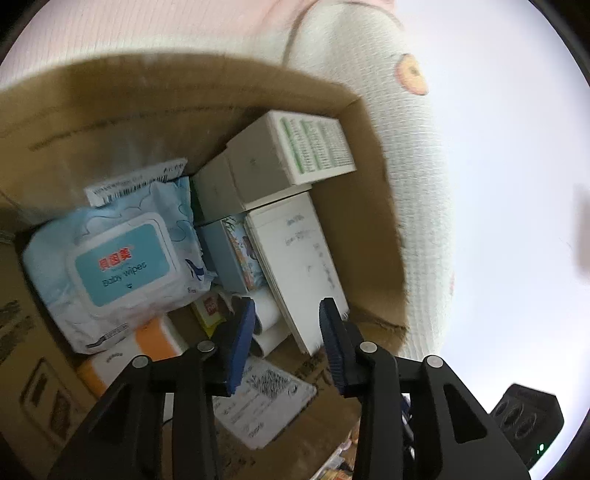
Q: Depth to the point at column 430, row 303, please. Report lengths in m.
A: 0.321 metres
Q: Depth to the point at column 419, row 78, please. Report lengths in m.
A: 0.205 metres
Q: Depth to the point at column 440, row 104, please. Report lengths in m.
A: 0.223 metres
